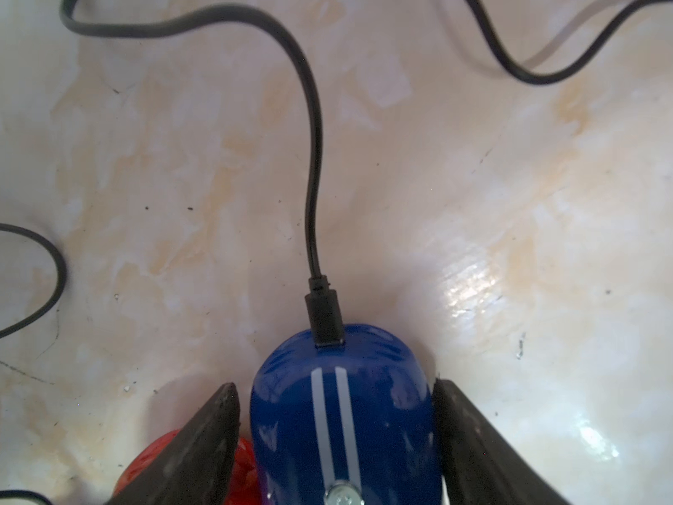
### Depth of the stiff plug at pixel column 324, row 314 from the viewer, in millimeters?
87 millimeters

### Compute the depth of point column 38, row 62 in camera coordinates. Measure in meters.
0.091 meters

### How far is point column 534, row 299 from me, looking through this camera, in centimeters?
9.7 centimeters

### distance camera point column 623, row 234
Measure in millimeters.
91 millimeters

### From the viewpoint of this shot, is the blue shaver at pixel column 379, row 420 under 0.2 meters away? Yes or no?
yes

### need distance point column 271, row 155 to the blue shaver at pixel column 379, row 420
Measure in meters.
0.081 meters

